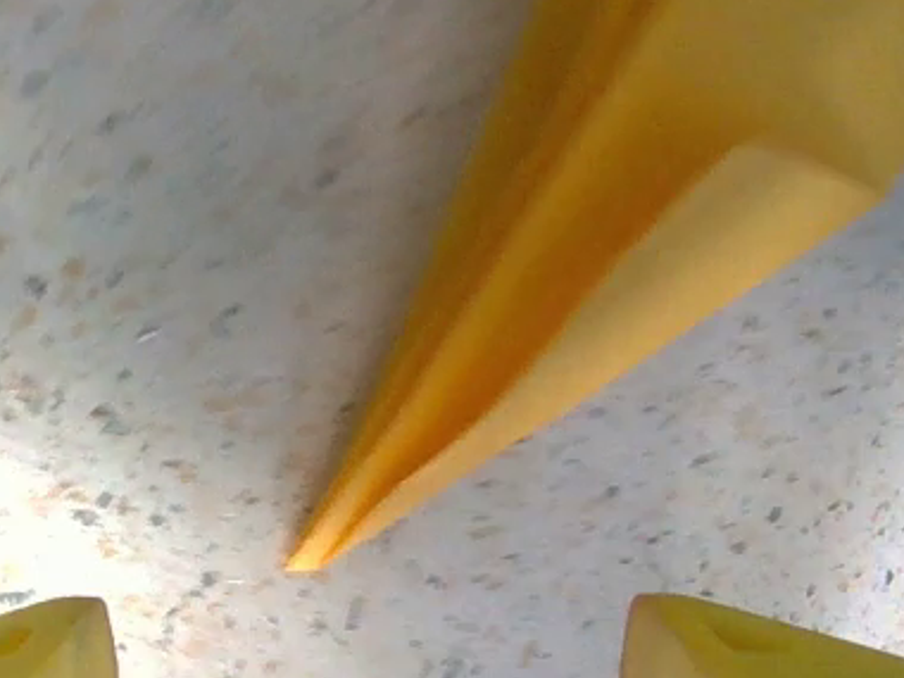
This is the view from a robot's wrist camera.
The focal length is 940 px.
Relative to the hand, does the paper plane at column 710, row 27 fall on the left or right? Return JSON. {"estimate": "right"}
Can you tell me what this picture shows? A folded yellow-orange paper object that looks like a paper plane is over a speckled pale surface, with two yellow gripper fingertips at the bottom edge.
Forward distance along the gripper's axis, fingertips to the paper plane at column 710, row 27? Report lengths in inches. Return JSON. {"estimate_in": 3.2}
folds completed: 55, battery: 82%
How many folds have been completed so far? 55 folds have been completed.
In the gripper's frame of reference, is the paper plane at column 710, row 27 up or down from the jaws' axis, and how much? Report lengths in inches. Return JSON. Count down as positive. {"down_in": -1.8}
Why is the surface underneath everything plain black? It isn't black; the surface is pale with small grey and tan speckles.
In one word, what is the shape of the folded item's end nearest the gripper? Pointed
